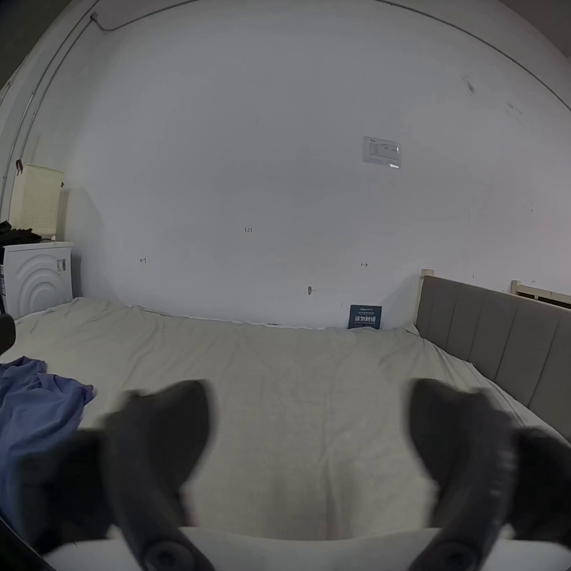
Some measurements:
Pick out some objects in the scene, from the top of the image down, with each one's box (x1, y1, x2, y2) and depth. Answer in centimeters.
1. white electrical panel: [363, 136, 401, 168], 114.0 cm
2. dark blue book: [348, 305, 382, 329], 122.9 cm

